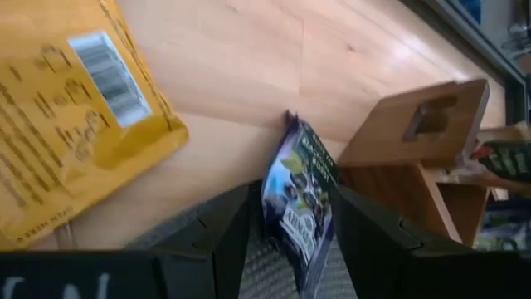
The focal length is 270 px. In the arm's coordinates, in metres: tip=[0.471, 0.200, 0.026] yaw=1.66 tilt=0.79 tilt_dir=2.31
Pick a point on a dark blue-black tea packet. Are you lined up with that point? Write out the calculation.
Dark blue-black tea packet: at (300, 178)
Spot straight below the gripper: (282, 198)
Gap right in the image ~ 0.017 m
Gap up in the image ~ 0.008 m
Image right, in the arm's axes = (cos(yaw), sin(yaw)) = (cos(1.66), sin(1.66)) = (-0.089, 0.996)
Image up, in the arm's axes = (-sin(yaw), cos(yaw)) = (-0.996, -0.089)
Move = gap right * image right + gap up * image up = 0.017 * (-0.089, 0.996) + 0.008 * (-0.996, -0.089) = (-0.009, 0.016) m
Target = tip + move = (0.471, 0.200) + (-0.009, 0.016) = (0.462, 0.216) m
Length of the move = sqrt((-0.009)**2 + 0.016**2) = 0.018 m
Lined up (within 0.02 m)? 0.018 < 0.02, so yes
